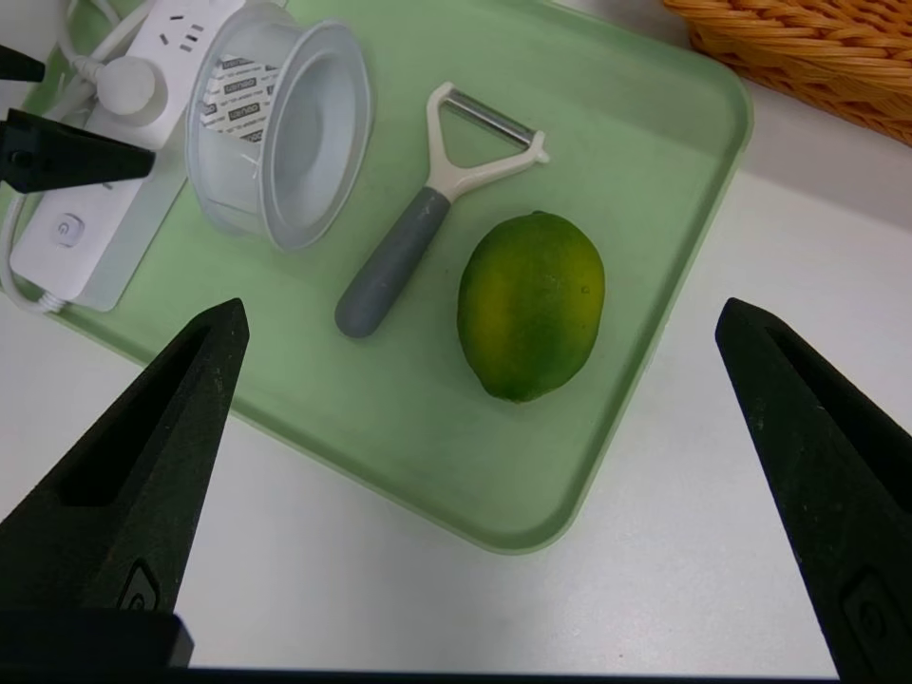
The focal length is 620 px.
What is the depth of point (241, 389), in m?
0.331
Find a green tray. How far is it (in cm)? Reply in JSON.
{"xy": [377, 402], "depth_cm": 32.0}
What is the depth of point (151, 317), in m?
0.344
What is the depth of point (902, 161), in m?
0.302
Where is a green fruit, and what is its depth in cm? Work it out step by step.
Location: (529, 312)
Edge pixels: (512, 401), (546, 213)
Apparent span = √((546 - 512)² + (401 - 213)²) = 191 px
Actual span ≈ 8.2 cm
Distance from the camera = focal length × actual span / apparent span = 620 × 8.2 / 191 = 26.6 cm
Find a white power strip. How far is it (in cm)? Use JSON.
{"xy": [94, 224], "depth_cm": 32.1}
